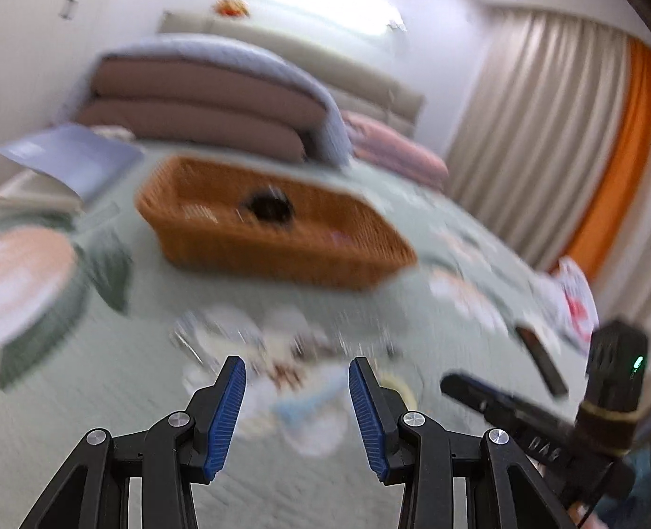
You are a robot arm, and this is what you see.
What's the extra depth of pixel (308,177) beyond pixel (378,261)?

16.9 in

Could you check if pixel (127,258) is closer to the camera than 3.7 in?

nope

Calculate the distance from pixel (378,261) to pixel (375,99).

76.2 in

Determine the distance from pixel (127,258) to pixel (308,177).

21.3 in

Could you estimate how far pixel (160,446) is from the camera?

2.3 in

